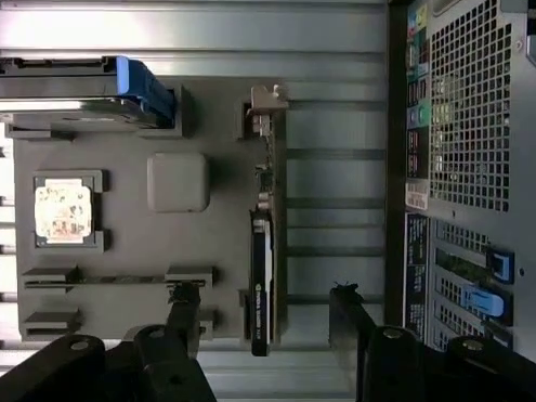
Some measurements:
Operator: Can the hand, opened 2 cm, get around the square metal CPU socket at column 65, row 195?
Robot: no
